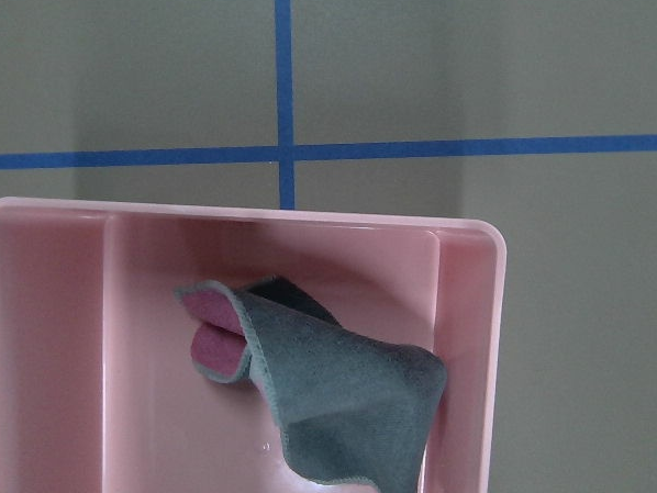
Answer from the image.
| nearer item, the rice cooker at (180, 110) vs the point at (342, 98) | not visible |
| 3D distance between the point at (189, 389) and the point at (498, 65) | 29.3 cm |
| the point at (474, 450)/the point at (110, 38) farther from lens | the point at (110, 38) |
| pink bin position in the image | (37, 345) |
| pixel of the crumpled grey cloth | (336, 401) |
